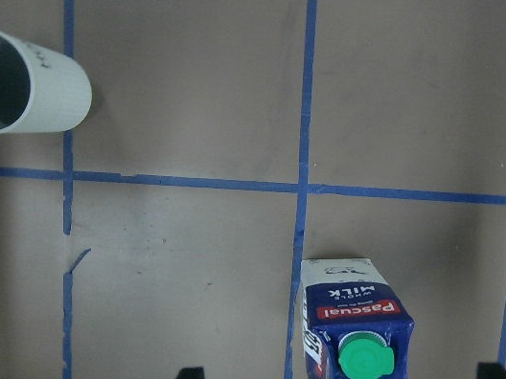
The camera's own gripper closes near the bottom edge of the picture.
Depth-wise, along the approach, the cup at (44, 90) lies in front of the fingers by 0.22 meters.
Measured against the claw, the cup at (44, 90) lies left.
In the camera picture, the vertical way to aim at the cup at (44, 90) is up.
